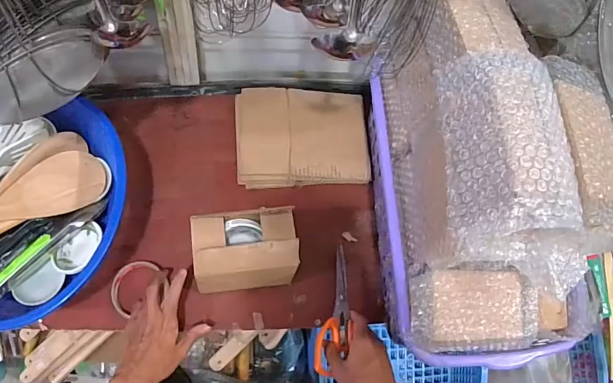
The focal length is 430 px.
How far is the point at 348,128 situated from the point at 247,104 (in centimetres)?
16.8

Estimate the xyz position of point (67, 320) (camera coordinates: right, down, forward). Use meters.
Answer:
(-0.348, 0.185, 0.542)

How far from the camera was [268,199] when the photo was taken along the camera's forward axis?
67.5cm

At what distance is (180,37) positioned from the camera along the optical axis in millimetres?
586

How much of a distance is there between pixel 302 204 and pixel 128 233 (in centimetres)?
27.5

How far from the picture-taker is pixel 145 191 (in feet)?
2.101

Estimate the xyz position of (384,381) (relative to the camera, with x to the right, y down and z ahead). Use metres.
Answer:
(0.097, 0.217, 0.464)

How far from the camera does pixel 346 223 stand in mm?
672

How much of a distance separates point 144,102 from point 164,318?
1.276 feet

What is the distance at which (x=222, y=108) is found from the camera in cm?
72.5

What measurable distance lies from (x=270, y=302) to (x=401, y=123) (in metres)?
0.305

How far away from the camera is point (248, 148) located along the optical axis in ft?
2.175

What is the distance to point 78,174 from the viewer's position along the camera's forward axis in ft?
1.786

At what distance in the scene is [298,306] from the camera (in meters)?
0.597

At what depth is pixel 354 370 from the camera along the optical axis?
18.62 inches

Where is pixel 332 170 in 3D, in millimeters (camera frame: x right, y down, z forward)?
(41, -32, 669)
